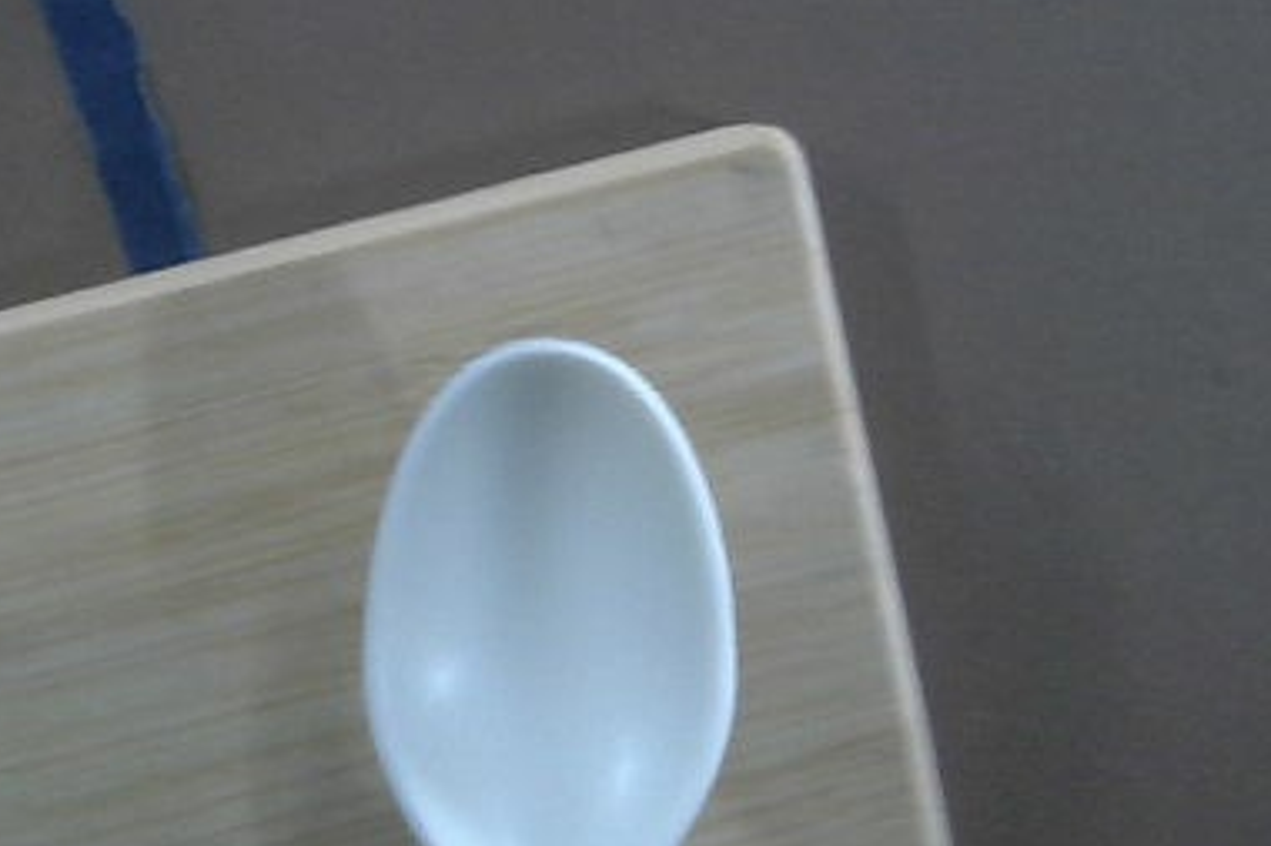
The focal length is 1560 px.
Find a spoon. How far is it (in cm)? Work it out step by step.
Position in the image: (550, 593)
Endpoints: (366, 702), (730, 702)
Apparent size = 730 - 366 = 364 px
Physical size ≈ 3.6 cm
Distance = focal length × physical size / apparent size = 1560 × 3.6 / 364 = 15.4 cm
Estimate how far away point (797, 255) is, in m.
0.18
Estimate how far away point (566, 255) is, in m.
0.18
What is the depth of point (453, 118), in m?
0.19
